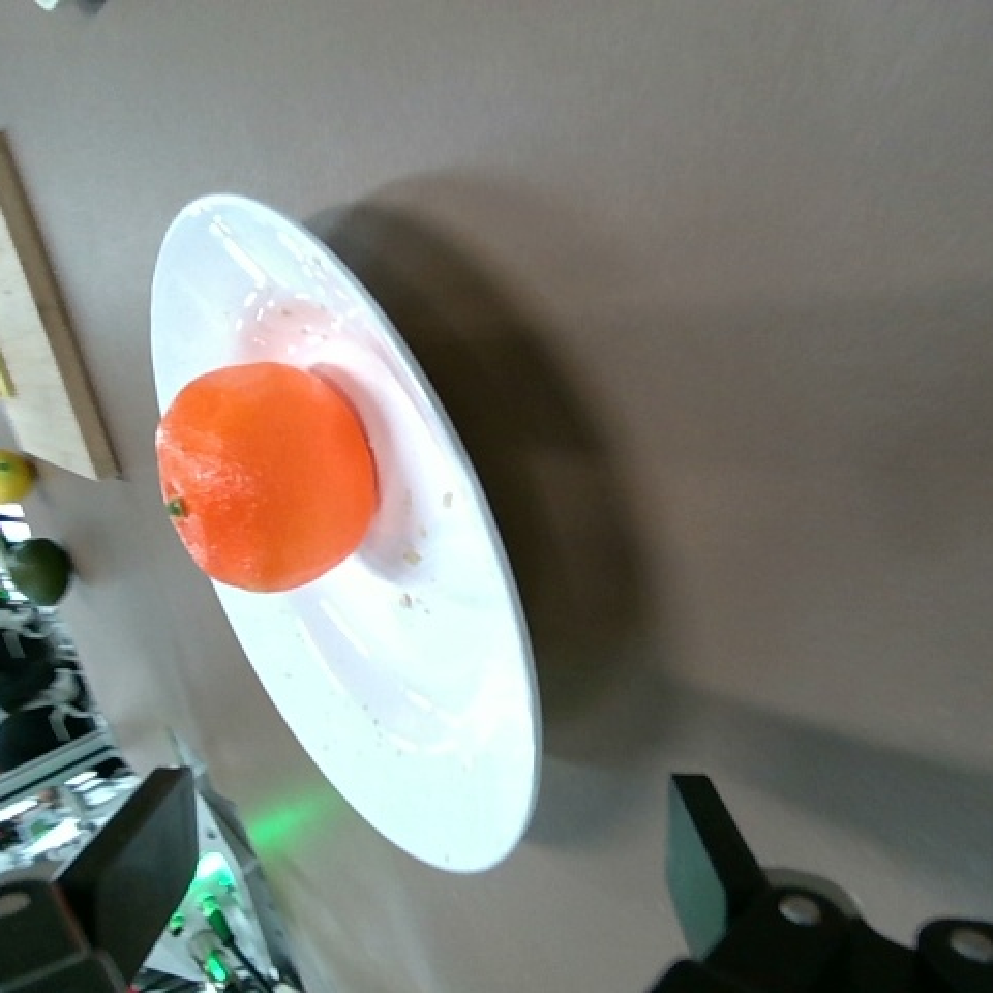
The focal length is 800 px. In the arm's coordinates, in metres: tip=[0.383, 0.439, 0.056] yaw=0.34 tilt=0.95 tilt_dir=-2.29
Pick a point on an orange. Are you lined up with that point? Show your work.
Orange: pixel (267, 474)
Spot straight below the gripper: (635, 659)
Error right in the picture ~ -0.098 m
Error up in the picture ~ 0.027 m
Picture right, in the arm's axes = (cos(yaw), sin(yaw)) = (cos(0.34), sin(0.34)) = (0.943, 0.333)
Picture up, in the arm's axes = (-sin(yaw), cos(yaw)) = (-0.333, 0.943)
Move = error right * picture right + error up * picture up = -0.098 * (0.943, 0.333) + 0.027 * (-0.333, 0.943) = (-0.101, -0.007) m
Goal = tip + move = (0.383, 0.439) + (-0.101, -0.007) = (0.282, 0.432) m
Distance to move = sqrt((-0.101)**2 + (-0.007)**2) = 0.101 m
Lined up (within 0.02 m)? 0.101 >= 0.02, so no
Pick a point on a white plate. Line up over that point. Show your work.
White plate: pixel (392, 660)
Spot straight below the gripper: (635, 659)
Error right in the picture ~ -0.099 m
Error up in the picture ~ -0.061 m
Picture right, in the arm's axes = (cos(yaw), sin(yaw)) = (cos(0.34), sin(0.34)) = (0.943, 0.333)
Picture up, in the arm's axes = (-sin(yaw), cos(yaw)) = (-0.333, 0.943)
Move = error right * picture right + error up * picture up = -0.099 * (0.943, 0.333) + (-0.061) * (-0.333, 0.943) = (-0.073, -0.090) m
Goal = tip + move = (0.383, 0.439) + (-0.073, -0.090) = (0.310, 0.349) m
Distance to move = sqrt((-0.073)**2 + (-0.090)**2) = 0.116 m
Already lined up (within 0.02 m)? 0.116 >= 0.02, so no
